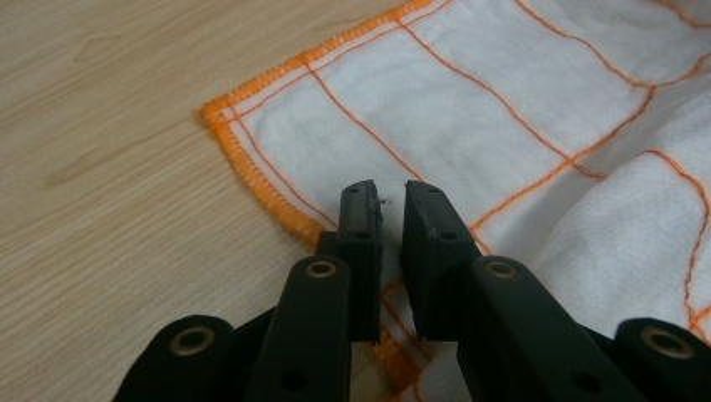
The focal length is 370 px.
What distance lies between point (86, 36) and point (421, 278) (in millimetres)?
185

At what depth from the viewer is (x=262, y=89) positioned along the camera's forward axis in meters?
0.142

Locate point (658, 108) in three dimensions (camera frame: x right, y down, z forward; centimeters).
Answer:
(10.6, -3.3, 12.6)

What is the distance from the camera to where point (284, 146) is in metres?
0.128

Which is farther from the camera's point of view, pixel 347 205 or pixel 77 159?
pixel 77 159

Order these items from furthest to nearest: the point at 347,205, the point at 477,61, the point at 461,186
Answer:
the point at 477,61 > the point at 461,186 > the point at 347,205

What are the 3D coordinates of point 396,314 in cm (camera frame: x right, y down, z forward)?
(1.0, 2.7, 8.8)

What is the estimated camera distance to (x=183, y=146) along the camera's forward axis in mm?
133

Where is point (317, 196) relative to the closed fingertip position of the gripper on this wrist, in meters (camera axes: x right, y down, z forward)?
(-0.022, -0.009, 0.006)

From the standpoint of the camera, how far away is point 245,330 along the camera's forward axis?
2.58 inches

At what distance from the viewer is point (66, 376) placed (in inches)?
3.90

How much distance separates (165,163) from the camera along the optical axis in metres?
0.130

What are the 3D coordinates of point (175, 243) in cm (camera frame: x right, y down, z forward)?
(-5.7, 1.3, 11.5)

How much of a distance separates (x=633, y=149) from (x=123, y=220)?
16.9 centimetres

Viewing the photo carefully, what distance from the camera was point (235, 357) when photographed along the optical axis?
61 mm

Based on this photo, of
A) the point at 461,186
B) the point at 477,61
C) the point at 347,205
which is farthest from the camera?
the point at 477,61

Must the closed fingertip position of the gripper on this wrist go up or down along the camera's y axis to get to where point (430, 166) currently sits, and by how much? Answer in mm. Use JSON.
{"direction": "up", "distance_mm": 19}

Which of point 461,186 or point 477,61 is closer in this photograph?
point 461,186

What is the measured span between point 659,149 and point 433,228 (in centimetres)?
8.4

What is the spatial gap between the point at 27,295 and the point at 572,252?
15.5cm

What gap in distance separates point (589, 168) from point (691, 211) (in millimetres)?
32

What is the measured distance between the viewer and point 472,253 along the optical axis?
0.074m

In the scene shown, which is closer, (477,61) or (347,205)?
(347,205)

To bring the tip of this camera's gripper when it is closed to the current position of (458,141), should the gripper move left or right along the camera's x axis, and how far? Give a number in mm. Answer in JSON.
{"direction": "right", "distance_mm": 26}

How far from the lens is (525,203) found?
0.116 m

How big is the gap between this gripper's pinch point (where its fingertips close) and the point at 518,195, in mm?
44

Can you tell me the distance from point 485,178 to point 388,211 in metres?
0.040
